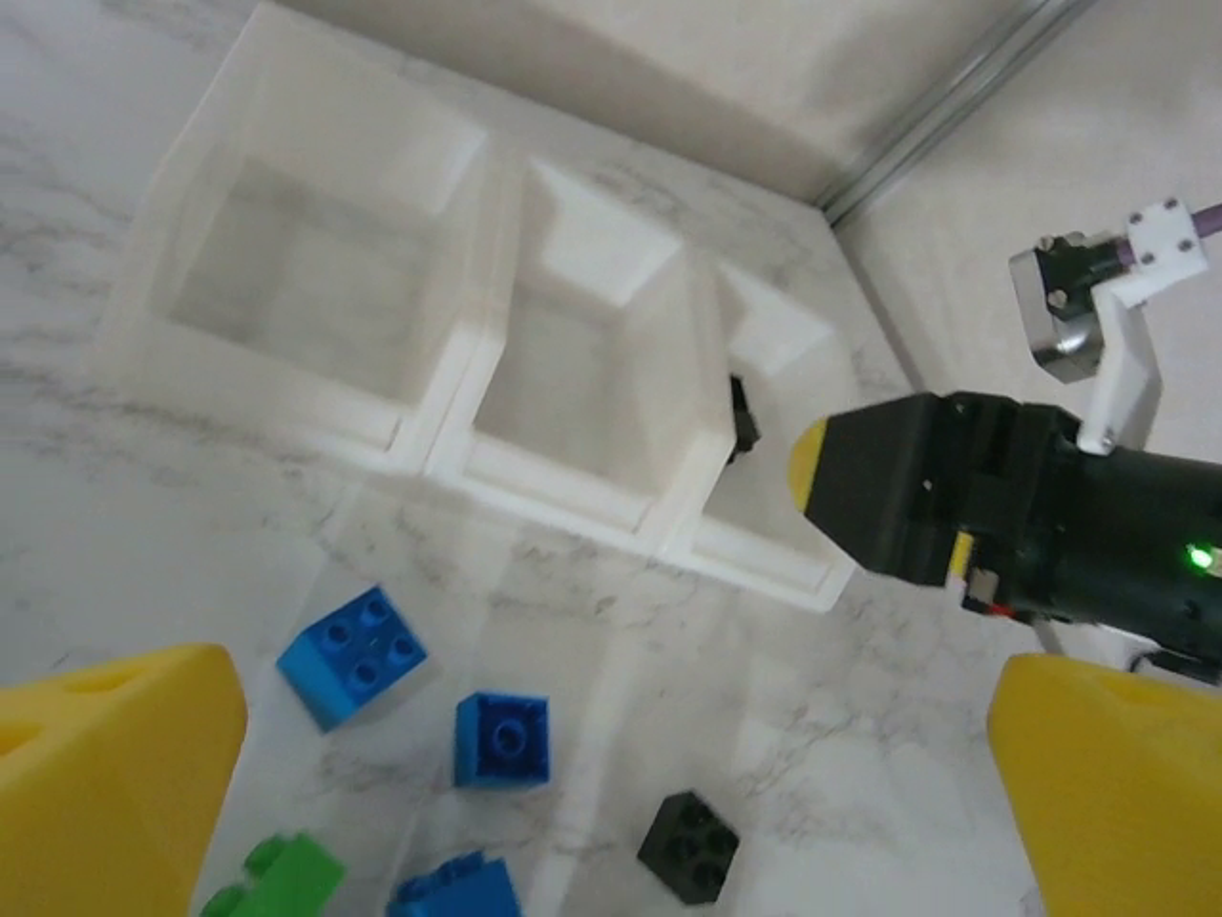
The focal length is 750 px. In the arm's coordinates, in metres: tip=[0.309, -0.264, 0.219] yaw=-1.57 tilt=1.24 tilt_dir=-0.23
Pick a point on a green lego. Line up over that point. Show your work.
Green lego: at (294, 874)
Spot straight below the gripper: (266, 865)
Gap right in the image ≈ 0.009 m
Gap up in the image ≈ -0.002 m
Image right, in the arm's axes = (cos(yaw), sin(yaw)) = (cos(-1.57), sin(-1.57)) = (0.001, -1.000)
Image up, in the arm's axes = (-sin(yaw), cos(yaw)) = (1.000, 0.001)
Move = gap right · image right + gap up · image up = 0.009 · (0.001, -1.000) + (-0.002) · (1.000, 0.001) = (-0.002, -0.009) m
Target = tip + move = (0.309, -0.264) + (-0.002, -0.009) = (0.307, -0.273) m
Length of the move = √((-0.002)² + (-0.009)²) = 0.009 m
Lined up already (within 0.02 m)? 0.009 < 0.02, so yes
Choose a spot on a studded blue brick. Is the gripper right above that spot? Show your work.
Studded blue brick: at (358, 650)
Spot straight below the gripper: (266, 865)
Gap right in the image ≈ 0.010 m
Gap up in the image ≈ 0.064 m
Image right, in the arm's axes = (cos(yaw), sin(yaw)) = (cos(-1.57), sin(-1.57)) = (0.001, -1.000)
Image up, in the arm's axes = (-sin(yaw), cos(yaw)) = (1.000, 0.001)
Move = gap right · image right + gap up · image up = 0.010 · (0.001, -1.000) + 0.064 · (1.000, 0.001) = (0.064, -0.010) m
Target = tip + move = (0.309, -0.264) + (0.064, -0.010) = (0.373, -0.274) m
Length of the move = √(0.064² + (-0.010)²) = 0.065 m
Lined up (within 0.02 m)? 0.065 ≥ 0.02, so no
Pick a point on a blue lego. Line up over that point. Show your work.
Blue lego: at (503, 753)
Spot straight below the gripper: (266, 865)
Gap right in the image ≈ 0.075 m
Gap up in the image ≈ 0.046 m
Image right, in the arm's axes = (cos(yaw), sin(yaw)) = (cos(-1.57), sin(-1.57)) = (0.001, -1.000)
Image up, in the arm's axes = (-sin(yaw), cos(yaw)) = (1.000, 0.001)
Move = gap right · image right + gap up · image up = 0.075 · (0.001, -1.000) + 0.046 · (1.000, 0.001) = (0.046, -0.075) m
Target = tip + move = (0.309, -0.264) + (0.046, -0.075) = (0.355, -0.339) m
Length of the move = √(0.046² + (-0.075)²) = 0.088 m
Lined up already (within 0.02 m)? 0.088 ≥ 0.02, so no
